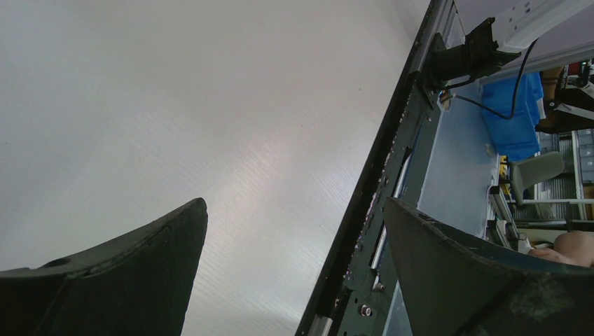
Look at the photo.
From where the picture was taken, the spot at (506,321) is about 6.3 cm away.
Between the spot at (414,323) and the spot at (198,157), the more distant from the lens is the spot at (198,157).
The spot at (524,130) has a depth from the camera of 89.7 cm.
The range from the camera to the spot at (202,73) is 26.5 cm.
